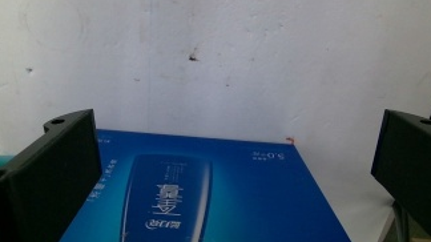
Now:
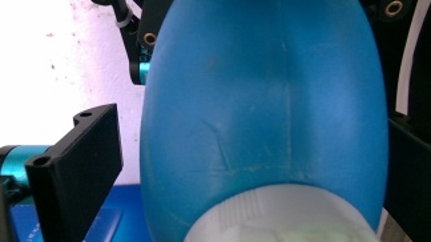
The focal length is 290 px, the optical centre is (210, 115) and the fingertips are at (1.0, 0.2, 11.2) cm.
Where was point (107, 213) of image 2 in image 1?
[193, 161]
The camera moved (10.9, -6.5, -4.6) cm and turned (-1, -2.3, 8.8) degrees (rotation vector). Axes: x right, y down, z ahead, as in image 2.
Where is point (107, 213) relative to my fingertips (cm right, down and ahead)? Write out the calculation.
Match in image 1: (193, 161)
Lens distortion: small
With the camera's turn undone = (193, 161) rotated by (1, 2.3, -8.8) degrees = (211, 157)
Shift in x = 211 − 107 = 104 px
Pixels from centre = 211 − 210 = 1 px
Depth = (focal length × move right − pixels from centre × move ahead) / shift = (290 × 10.9 − 1 × (-4.6)) / 104 = (3161 − (-4.6)) / 104 = 3165.6 / 104 = 30.4 cm
Right of the camera = (x − centre x) × depth / focal length = (107 − 210) × 30.4 / 290 = -10.8 cm
Down from the camera = (y − centre y) × depth / focal length = (213 − 115) × 30.4 / 290 = 10.3 cm
From the fingertips = (right, down, depth) − fingertips = (-10.8, 10.3, 30.4) − (1.0, 0.2, 11.2) = (-11.8, 10.1, 19.2) cm
Would closing now pinch that exact spot? no
